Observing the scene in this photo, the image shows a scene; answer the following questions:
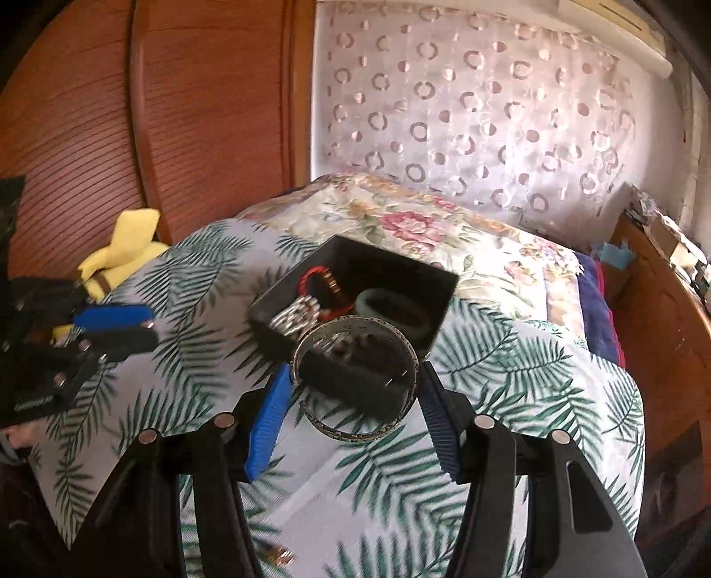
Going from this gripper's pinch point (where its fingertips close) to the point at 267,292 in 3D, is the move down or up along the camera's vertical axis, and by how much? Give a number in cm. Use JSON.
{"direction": "up", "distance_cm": 4.2}

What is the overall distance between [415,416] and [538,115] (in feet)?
6.409

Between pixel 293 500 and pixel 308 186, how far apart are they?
1322mm

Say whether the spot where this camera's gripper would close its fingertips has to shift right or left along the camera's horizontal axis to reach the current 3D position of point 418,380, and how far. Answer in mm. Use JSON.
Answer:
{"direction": "right", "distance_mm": 26}

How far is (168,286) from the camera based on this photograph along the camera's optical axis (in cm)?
28.7

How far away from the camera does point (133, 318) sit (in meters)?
0.132

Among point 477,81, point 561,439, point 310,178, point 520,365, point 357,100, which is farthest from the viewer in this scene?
point 310,178

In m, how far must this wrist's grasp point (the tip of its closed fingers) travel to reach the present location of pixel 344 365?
0.030

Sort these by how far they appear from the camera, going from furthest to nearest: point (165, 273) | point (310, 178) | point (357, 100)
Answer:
point (310, 178), point (357, 100), point (165, 273)

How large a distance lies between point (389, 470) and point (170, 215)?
97.7cm

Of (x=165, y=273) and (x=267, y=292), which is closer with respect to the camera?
(x=267, y=292)

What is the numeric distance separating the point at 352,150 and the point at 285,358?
214.3 cm

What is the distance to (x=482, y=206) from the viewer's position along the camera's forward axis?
68.94 inches

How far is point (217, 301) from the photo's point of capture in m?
0.272

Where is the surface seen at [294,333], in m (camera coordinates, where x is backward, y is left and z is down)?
(-0.221, 0.050, 0.028)

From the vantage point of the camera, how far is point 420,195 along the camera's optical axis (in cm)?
125.0

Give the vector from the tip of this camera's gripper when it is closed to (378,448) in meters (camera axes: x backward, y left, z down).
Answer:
(-0.042, -0.015, 0.068)

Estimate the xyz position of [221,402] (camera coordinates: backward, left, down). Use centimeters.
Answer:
(-18.9, 10.6, 8.2)

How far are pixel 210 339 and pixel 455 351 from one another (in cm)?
23.1

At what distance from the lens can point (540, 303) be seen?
0.725 meters

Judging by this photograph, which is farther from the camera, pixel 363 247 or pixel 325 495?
pixel 363 247

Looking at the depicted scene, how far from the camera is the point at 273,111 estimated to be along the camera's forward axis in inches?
37.91

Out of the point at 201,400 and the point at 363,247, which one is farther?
the point at 363,247

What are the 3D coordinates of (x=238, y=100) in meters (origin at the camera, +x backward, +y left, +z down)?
(-0.781, 0.451, -0.770)

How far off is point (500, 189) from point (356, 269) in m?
1.842

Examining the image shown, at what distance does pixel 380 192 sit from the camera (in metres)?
1.229

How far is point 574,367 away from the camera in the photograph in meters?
0.214
